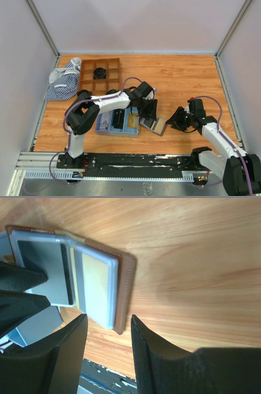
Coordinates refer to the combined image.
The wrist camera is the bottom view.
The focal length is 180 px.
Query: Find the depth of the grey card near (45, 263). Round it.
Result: 0.19 metres
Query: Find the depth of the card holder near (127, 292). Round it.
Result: 0.17 metres
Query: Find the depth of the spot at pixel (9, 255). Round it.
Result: 0.21 metres
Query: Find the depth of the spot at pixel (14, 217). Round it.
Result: 0.23 metres
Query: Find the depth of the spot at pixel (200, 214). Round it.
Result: 0.11 metres
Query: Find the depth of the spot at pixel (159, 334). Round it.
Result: 0.18 metres
